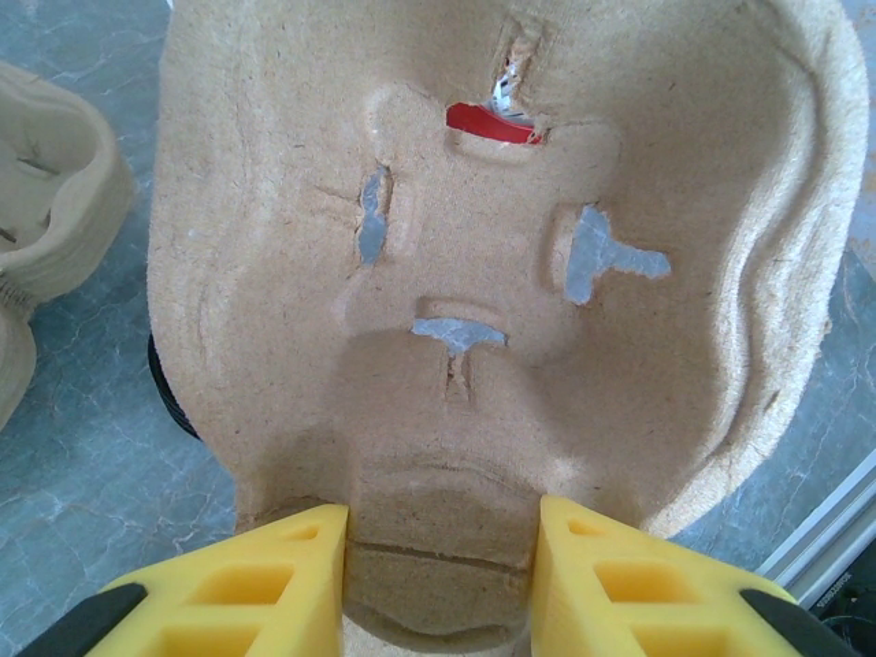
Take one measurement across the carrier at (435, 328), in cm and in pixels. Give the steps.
Real size ≈ 10.7 cm
Edge pixels: (151, 328), (823, 328)
Size in the image = 823 - 151 = 672 px
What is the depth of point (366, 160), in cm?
10.9
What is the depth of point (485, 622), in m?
0.089
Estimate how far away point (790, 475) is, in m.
0.446
